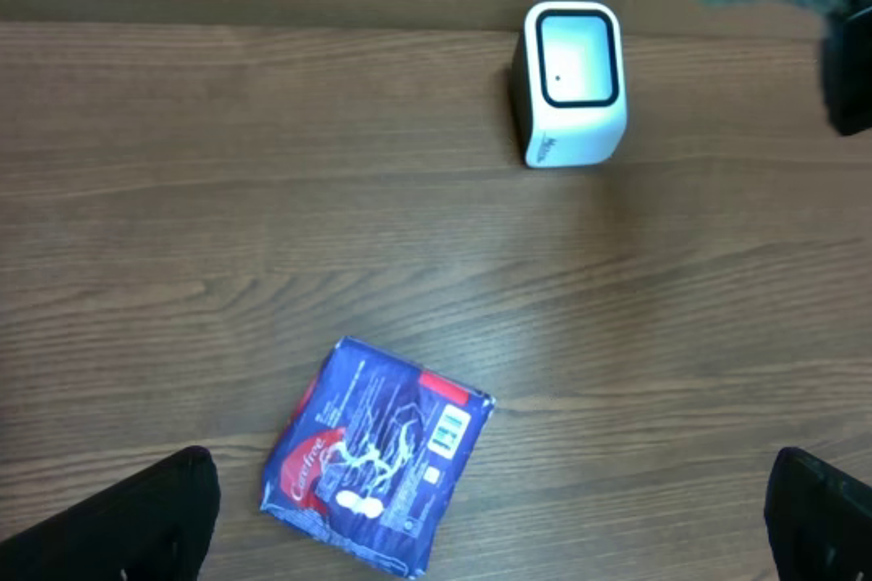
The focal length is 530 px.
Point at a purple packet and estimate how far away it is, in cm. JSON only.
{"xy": [375, 444], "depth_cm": 34.4}
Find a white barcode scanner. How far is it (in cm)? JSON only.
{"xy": [569, 63], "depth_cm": 45.0}
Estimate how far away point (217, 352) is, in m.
0.402
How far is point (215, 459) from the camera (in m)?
0.380
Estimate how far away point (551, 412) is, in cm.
43.4
